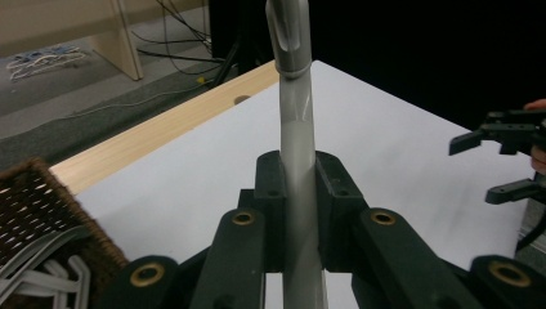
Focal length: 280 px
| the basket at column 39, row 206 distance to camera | 29.4 cm |
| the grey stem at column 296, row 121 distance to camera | 11.6 cm |
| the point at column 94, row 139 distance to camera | 134.3 cm |
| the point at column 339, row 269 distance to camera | 8.1 cm |
